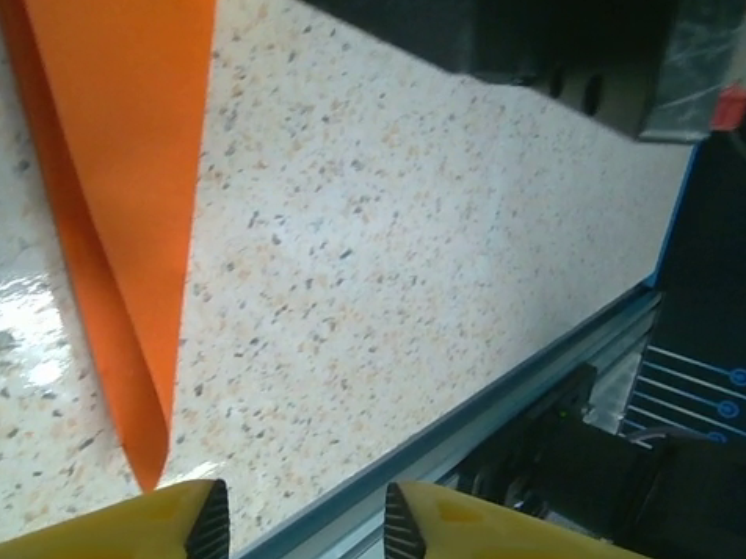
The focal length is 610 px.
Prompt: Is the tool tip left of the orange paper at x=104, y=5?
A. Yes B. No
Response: B

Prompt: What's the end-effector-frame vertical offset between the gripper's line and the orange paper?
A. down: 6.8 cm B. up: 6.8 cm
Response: B

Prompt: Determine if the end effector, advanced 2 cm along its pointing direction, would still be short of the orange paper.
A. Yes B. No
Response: A

